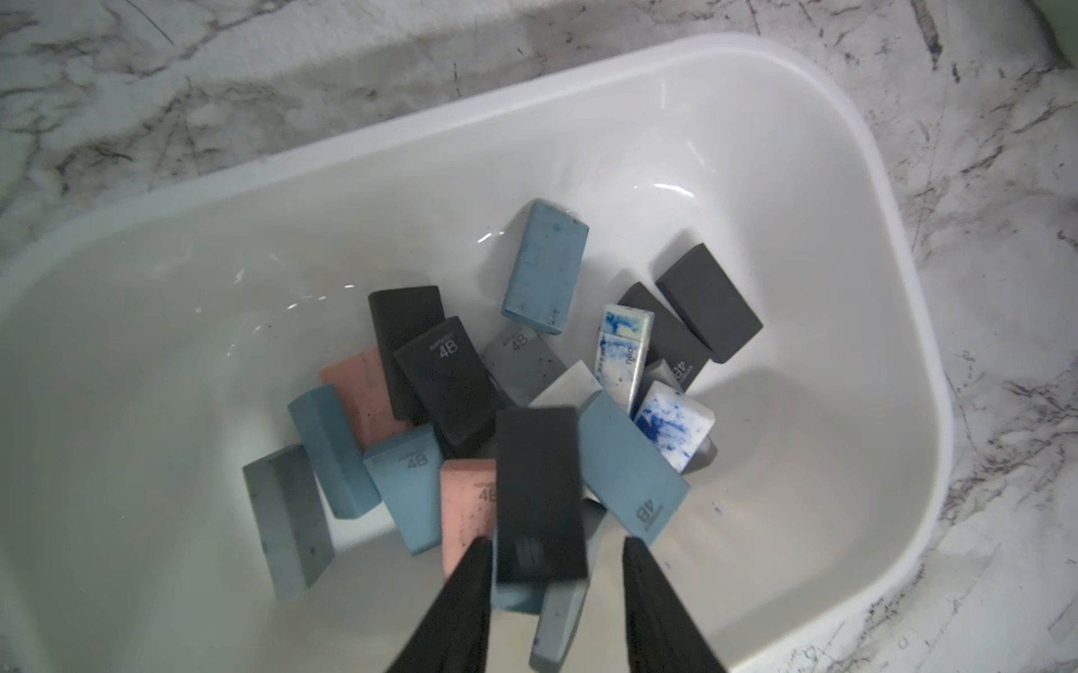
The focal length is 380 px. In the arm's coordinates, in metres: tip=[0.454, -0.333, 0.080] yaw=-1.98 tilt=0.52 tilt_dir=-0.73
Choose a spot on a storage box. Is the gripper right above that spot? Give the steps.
Storage box: at (788, 203)
Going straight down, the gripper lands at: (523, 474)
Offset right in the image ~ 0.090 m
Offset up in the image ~ 0.099 m
Image right, in the arm's axes = (cos(yaw), sin(yaw)) = (cos(-1.98), sin(-1.98)) = (-0.398, -0.917)
Image up, in the arm's axes = (-sin(yaw), cos(yaw)) = (0.917, -0.398)
Move = offset right * image right + offset up * image up = 0.090 * (-0.398, -0.917) + 0.099 * (0.917, -0.398) = (0.055, -0.122) m
New position = tip + move = (0.454, -0.333) + (0.055, -0.122) = (0.509, -0.455) m
Distance to move = sqrt(0.055**2 + (-0.122)**2) = 0.134 m
Lined up (within 0.02 m)? 0.134 >= 0.02, so no
